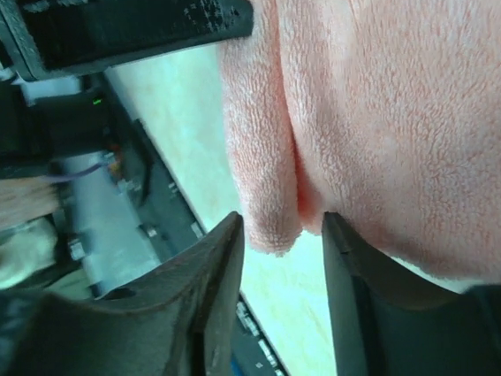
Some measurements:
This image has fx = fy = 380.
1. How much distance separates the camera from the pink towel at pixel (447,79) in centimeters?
10.0cm
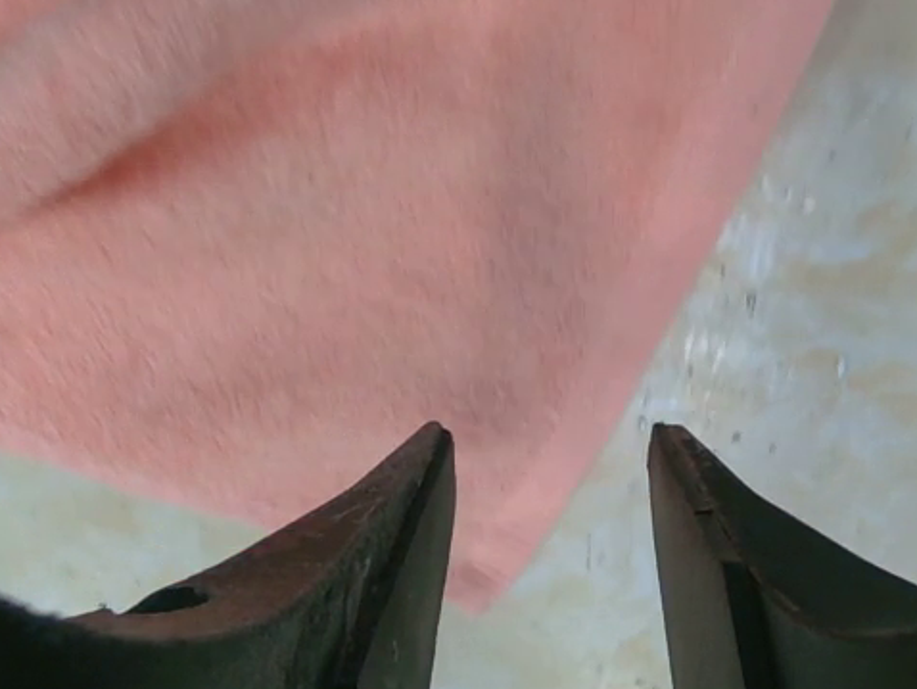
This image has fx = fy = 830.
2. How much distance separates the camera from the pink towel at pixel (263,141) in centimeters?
18.9cm
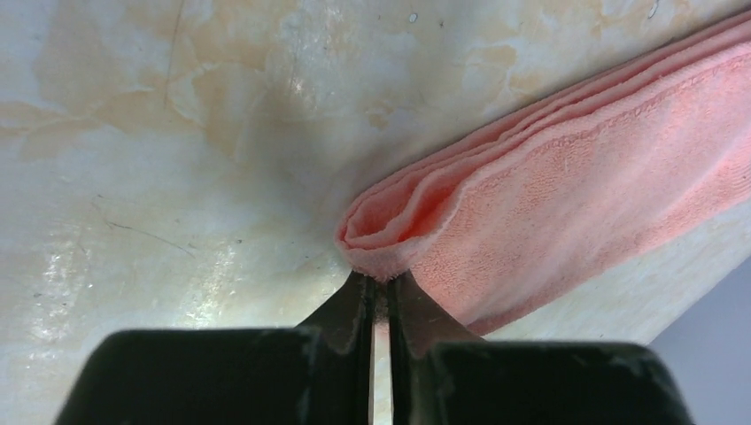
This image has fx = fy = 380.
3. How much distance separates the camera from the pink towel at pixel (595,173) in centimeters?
16.5cm
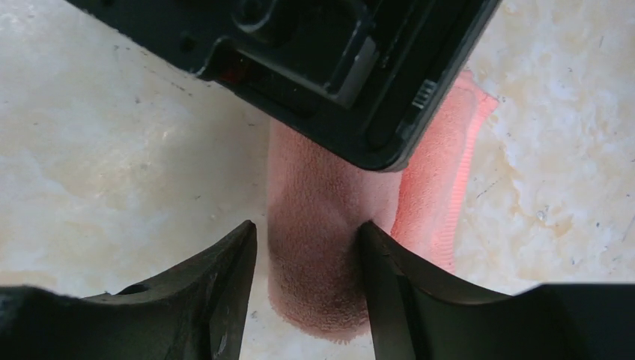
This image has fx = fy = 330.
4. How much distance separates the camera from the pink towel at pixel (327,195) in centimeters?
12.5cm
